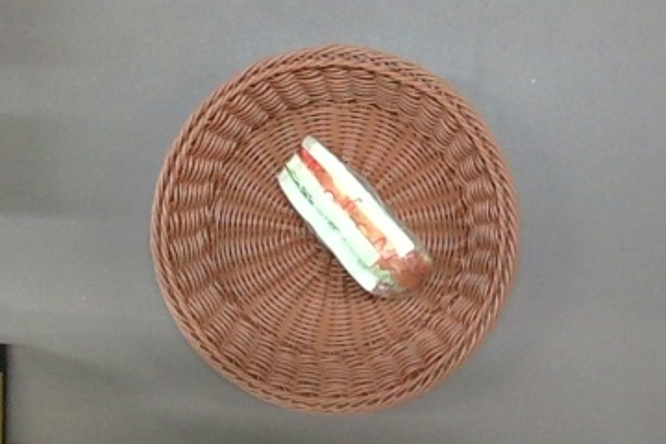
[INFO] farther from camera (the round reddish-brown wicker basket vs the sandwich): The round reddish-brown wicker basket
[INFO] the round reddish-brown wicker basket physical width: 11.4 inches
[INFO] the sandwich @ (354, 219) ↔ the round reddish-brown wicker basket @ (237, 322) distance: 6.3 inches
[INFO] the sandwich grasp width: 2.0 inches
